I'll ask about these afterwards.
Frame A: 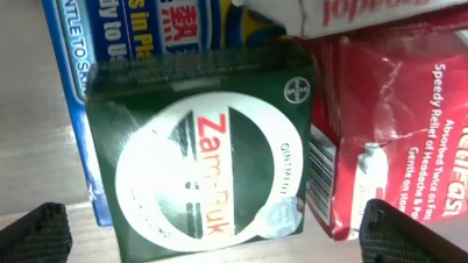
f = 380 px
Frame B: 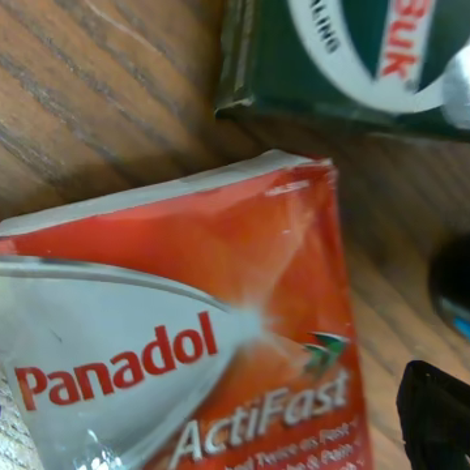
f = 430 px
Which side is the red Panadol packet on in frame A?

right

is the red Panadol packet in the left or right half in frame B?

left

